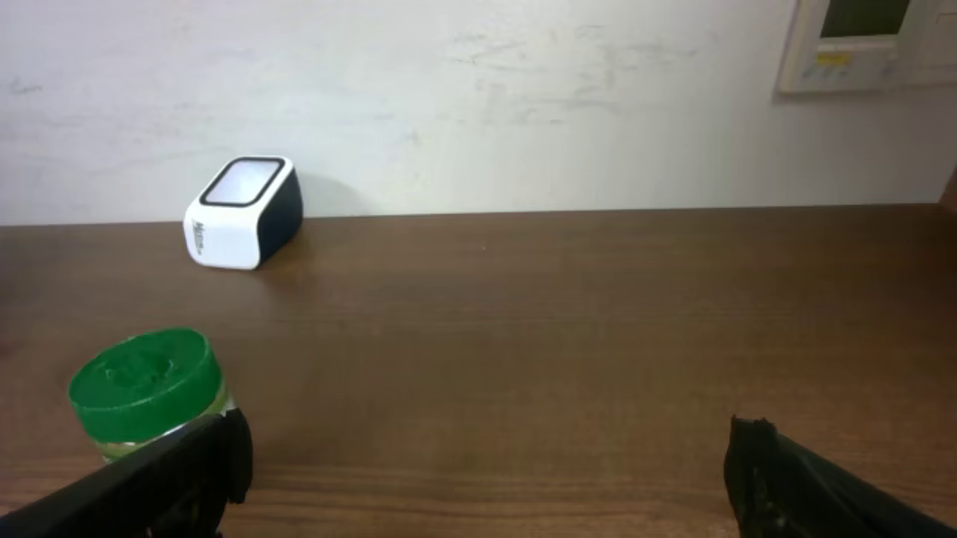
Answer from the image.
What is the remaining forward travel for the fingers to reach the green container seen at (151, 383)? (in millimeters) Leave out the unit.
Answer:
125
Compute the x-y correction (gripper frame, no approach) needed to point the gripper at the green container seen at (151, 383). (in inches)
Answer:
left by 6.5, then down by 3.3
